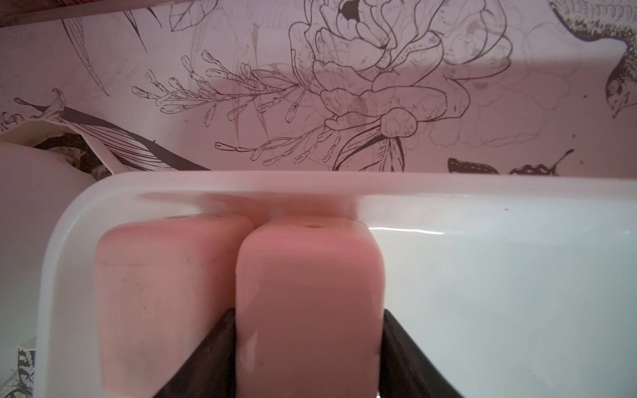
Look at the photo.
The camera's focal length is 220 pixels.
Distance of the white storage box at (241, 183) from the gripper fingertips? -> about 2.4 in
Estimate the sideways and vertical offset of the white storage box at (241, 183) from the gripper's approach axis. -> 1.0 in to the left; 2.1 in up
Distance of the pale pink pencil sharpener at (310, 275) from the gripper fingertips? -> about 1.4 in
